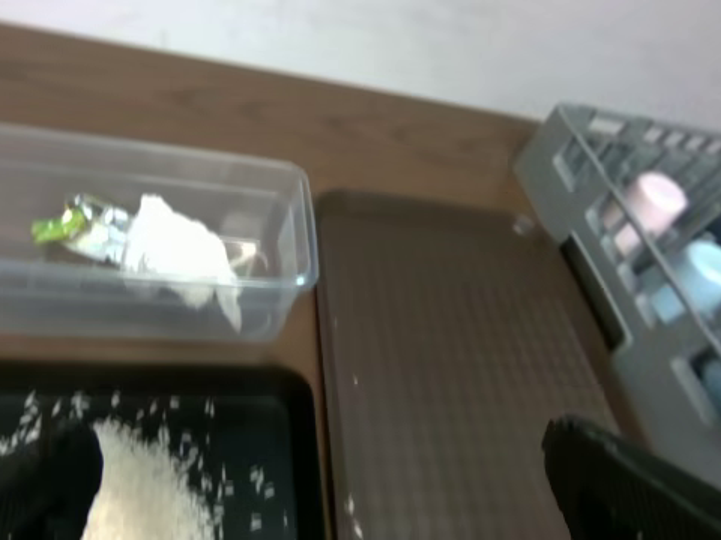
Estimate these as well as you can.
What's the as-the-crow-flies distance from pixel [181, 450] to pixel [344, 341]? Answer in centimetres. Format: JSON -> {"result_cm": 16.6}
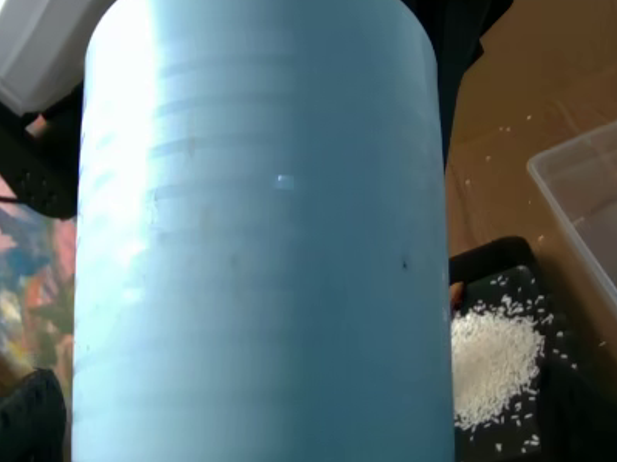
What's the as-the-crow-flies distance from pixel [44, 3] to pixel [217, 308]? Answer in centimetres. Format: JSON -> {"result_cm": 28.2}
